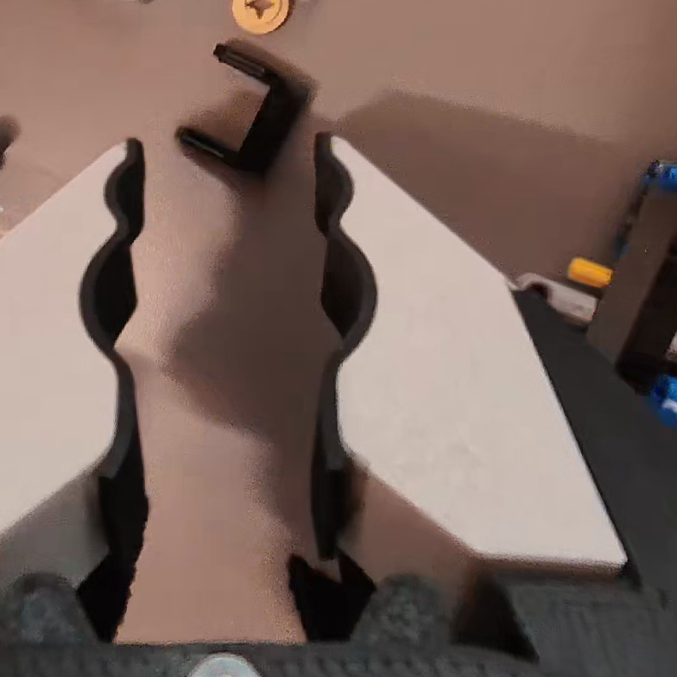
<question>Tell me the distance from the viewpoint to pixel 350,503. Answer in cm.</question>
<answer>approx. 7.6 centimetres</answer>
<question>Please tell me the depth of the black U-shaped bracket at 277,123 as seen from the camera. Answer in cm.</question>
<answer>approx. 15.4 centimetres</answer>
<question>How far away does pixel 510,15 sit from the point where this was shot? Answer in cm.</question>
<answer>approx. 15.1 centimetres</answer>
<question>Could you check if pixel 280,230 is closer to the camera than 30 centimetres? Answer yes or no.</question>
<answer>yes</answer>
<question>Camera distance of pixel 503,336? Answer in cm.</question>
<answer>approx. 9.1 centimetres</answer>
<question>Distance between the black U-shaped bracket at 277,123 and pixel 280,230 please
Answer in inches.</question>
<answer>approx. 1.0 inches</answer>
